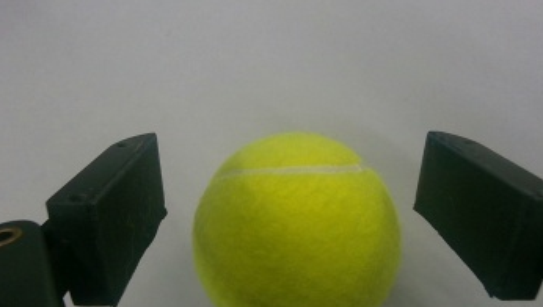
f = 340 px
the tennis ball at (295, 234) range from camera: 8.6 centimetres.
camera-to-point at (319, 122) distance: 16.2 centimetres.
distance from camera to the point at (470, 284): 12.5 centimetres.
